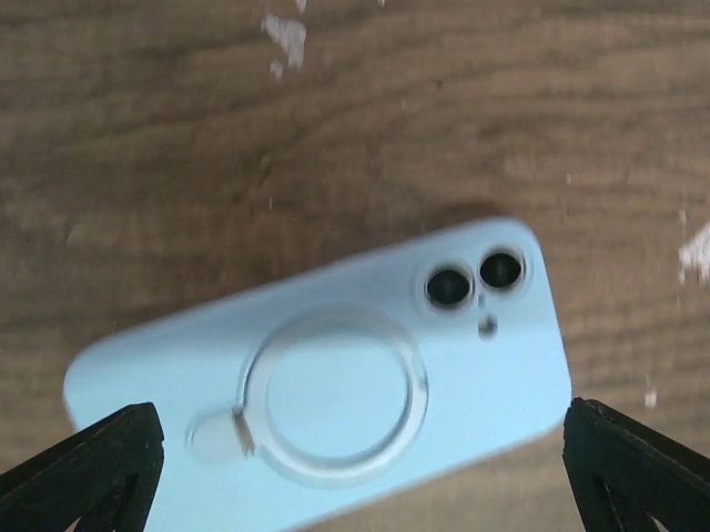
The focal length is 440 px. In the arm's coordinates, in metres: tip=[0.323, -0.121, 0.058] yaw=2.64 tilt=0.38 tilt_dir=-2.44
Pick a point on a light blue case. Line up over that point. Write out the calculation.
Light blue case: at (312, 394)
Going straight down, the gripper lands at: (344, 372)
Offset right in the picture ≈ -0.010 m
Offset up in the picture ≈ -0.007 m
Picture right, in the arm's axes = (cos(yaw), sin(yaw)) = (cos(2.64), sin(2.64)) = (-0.877, 0.481)
Picture up, in the arm's axes = (-sin(yaw), cos(yaw)) = (-0.481, -0.877)
Move = offset right × picture right + offset up × picture up = -0.010 × (-0.877, 0.481) + (-0.007) × (-0.481, -0.877) = (0.012, 0.001) m
New position = tip + move = (0.323, -0.121) + (0.012, 0.001) = (0.335, -0.120) m
Length of the move = √(0.012² + 0.001²) = 0.012 m
Lined up already (within 0.02 m)? 0.012 < 0.02, so yes
